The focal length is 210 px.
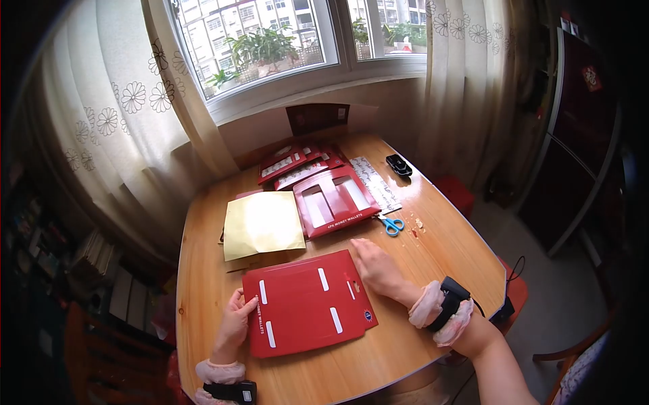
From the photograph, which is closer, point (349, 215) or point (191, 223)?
point (349, 215)

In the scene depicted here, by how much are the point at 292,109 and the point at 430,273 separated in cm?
70.4

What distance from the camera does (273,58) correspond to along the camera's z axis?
0.872 m

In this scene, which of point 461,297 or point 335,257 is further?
point 335,257

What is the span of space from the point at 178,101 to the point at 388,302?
31.98 inches

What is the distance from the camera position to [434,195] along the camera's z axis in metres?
0.557

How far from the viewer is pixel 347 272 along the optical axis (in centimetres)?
43.9

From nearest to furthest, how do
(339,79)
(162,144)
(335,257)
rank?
(335,257) < (162,144) < (339,79)

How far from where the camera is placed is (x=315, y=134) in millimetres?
836

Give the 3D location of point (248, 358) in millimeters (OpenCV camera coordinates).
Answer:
(-151, 329, 327)

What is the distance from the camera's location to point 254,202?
60.3 centimetres

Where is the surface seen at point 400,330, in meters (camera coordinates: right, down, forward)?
(0.155, 0.249, 0.327)

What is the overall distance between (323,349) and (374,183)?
0.483 m

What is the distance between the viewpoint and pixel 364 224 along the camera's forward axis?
1.747 feet

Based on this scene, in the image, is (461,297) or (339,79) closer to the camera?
(461,297)

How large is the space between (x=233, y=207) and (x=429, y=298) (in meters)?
0.562

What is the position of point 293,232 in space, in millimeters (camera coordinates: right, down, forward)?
(-70, 77, 528)

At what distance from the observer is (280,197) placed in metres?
0.634

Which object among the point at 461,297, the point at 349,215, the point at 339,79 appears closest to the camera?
the point at 461,297

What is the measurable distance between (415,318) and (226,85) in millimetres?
1309

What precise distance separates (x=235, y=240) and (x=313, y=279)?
222 millimetres

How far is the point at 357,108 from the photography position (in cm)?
76.7

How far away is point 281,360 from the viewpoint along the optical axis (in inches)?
12.63
